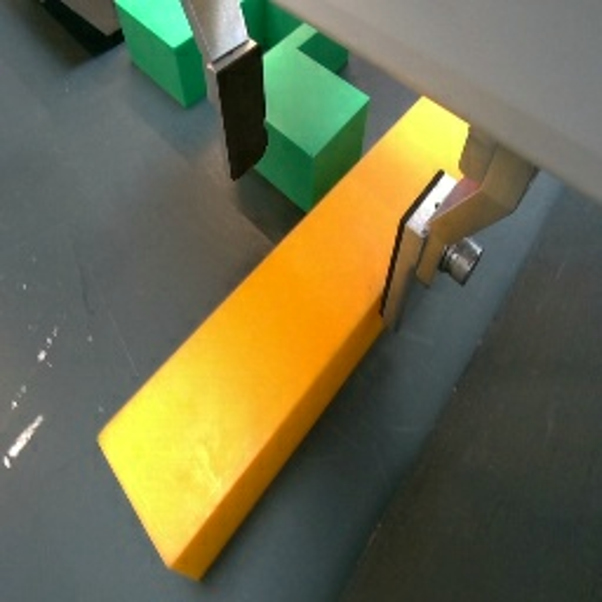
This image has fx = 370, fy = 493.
<question>Please report the distance between the lens and pixel (x=15, y=76). Measure in inches. Return JSON.</question>
<answer>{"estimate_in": 9.5}</answer>
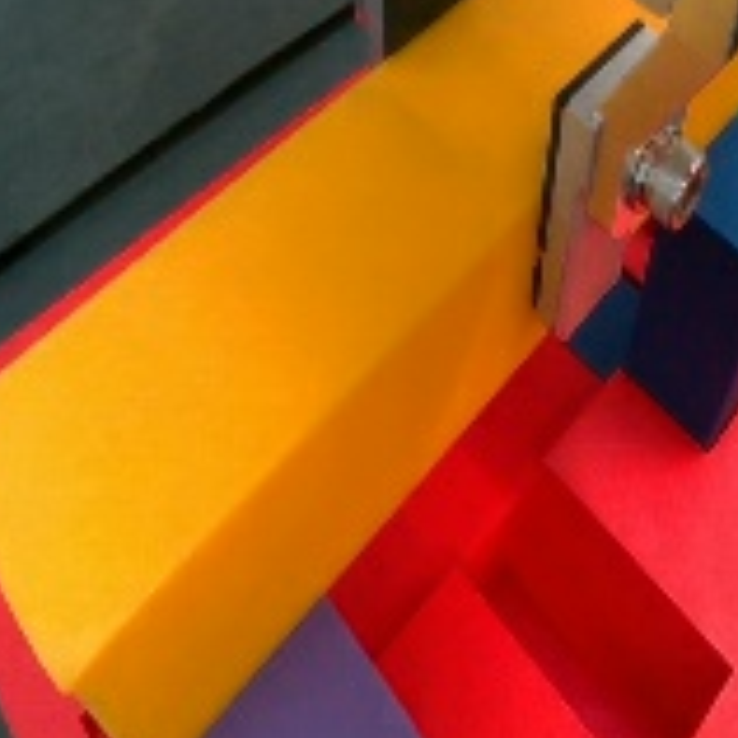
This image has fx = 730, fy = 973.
<question>Please report the distance between the lens and pixel (x=628, y=296). Measure in inches. Return JSON.</question>
<answer>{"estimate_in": 9.2}</answer>
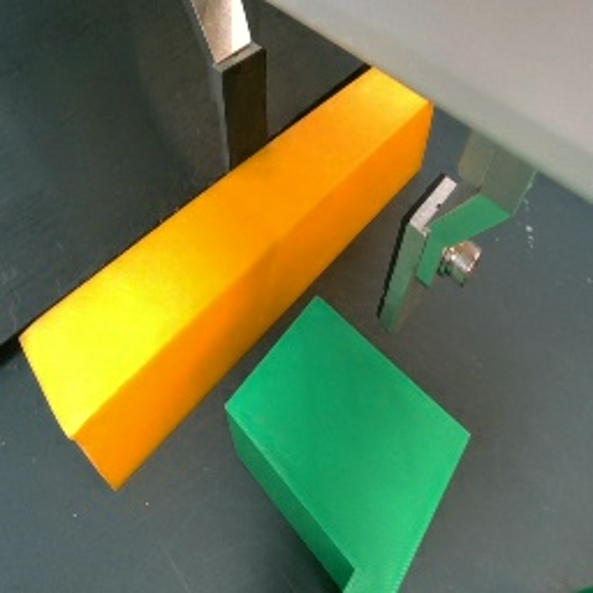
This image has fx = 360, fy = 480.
<question>Please report the distance between the lens and pixel (x=26, y=337). Measure in inches. Return JSON.</question>
<answer>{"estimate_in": 4.6}</answer>
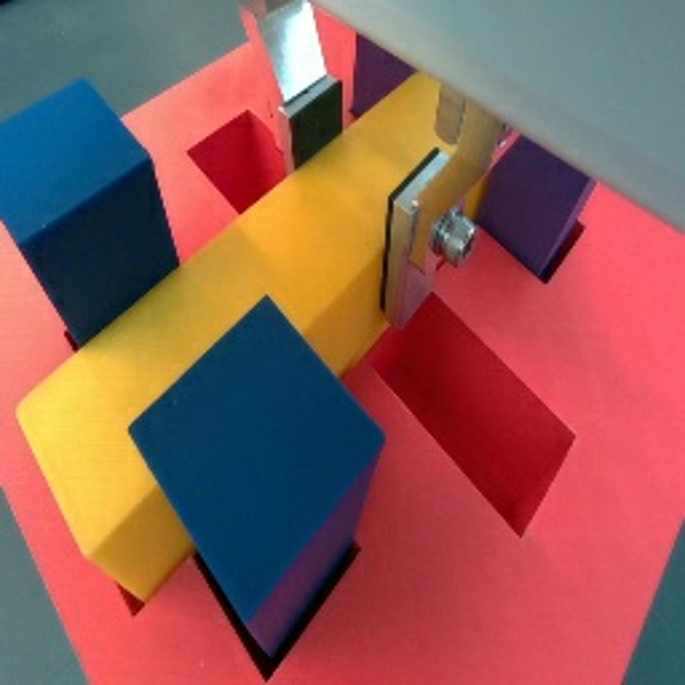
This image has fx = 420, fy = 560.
<question>Please report the distance between the lens and pixel (x=627, y=405). Measure in inches. Return JSON.</question>
<answer>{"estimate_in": 5.4}</answer>
